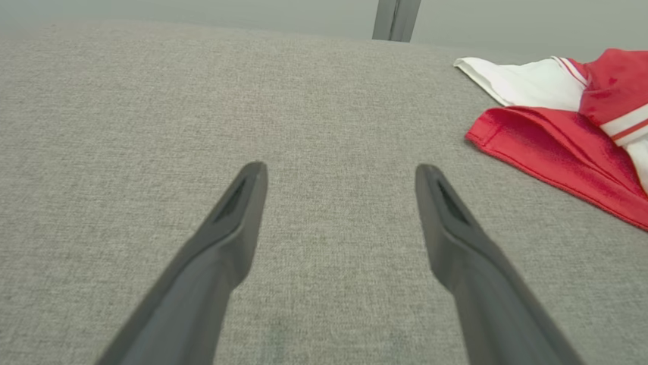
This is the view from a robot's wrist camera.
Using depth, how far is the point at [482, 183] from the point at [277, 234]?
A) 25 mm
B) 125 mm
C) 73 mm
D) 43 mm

B

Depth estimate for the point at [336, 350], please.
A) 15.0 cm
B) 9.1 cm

A

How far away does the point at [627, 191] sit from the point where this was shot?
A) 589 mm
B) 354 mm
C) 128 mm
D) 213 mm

D

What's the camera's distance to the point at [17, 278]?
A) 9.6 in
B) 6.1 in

B

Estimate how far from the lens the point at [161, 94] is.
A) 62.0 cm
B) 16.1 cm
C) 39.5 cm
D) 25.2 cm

D

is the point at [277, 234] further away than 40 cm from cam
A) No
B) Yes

A

